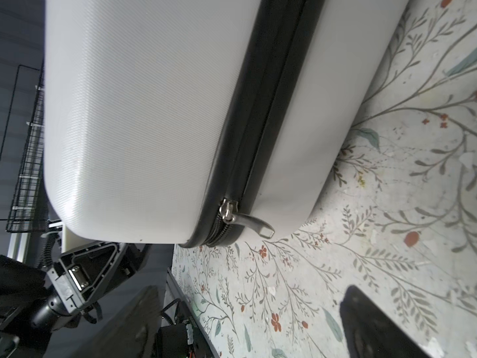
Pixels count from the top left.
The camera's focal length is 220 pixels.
Q1. In this wrist-cam shot, is the silver zipper slider on the left or the right side of the fingers?
A1. left

Q2. how far is the silver zipper slider in front of gripper along the direction its pointing
Use centimeters.
A2. 5.9

Q3. Operator check: the luggage left or right of TCP?
A3. left

Q4. Is the luggage still farther away than 8.1 cm along the line the tool tip is pointing? (Y/N)
A4. N

